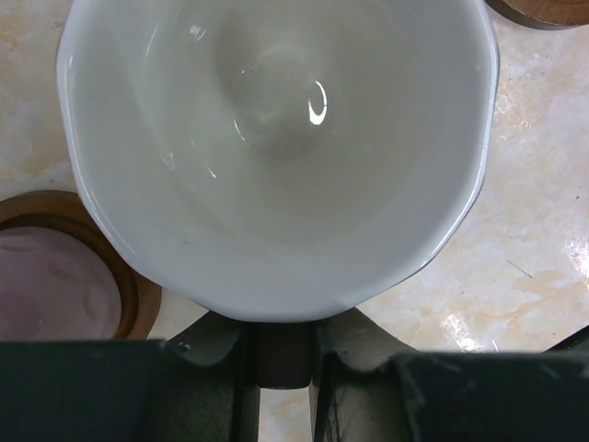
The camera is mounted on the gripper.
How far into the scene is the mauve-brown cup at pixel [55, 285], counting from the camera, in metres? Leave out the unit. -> 0.166
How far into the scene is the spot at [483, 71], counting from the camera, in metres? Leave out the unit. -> 0.076
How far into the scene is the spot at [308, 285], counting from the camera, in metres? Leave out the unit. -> 0.086
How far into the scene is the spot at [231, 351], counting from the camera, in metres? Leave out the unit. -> 0.070
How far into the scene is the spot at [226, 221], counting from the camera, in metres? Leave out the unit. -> 0.094
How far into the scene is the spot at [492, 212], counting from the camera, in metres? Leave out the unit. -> 0.219
